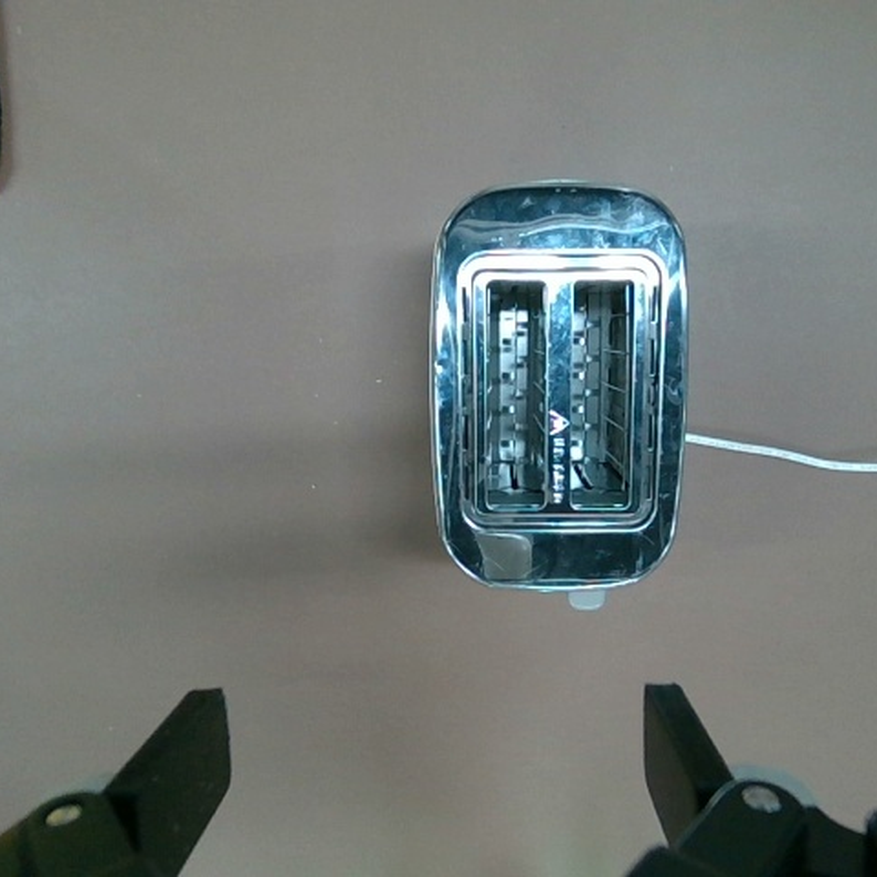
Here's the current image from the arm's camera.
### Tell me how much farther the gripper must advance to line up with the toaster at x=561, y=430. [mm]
Roughly 273 millimetres.

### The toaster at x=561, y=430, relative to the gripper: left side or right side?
Right, as far as I can tell.

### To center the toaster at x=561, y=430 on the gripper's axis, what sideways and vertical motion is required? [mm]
It's 61 millimetres right and 35 millimetres up in the gripper's frame.

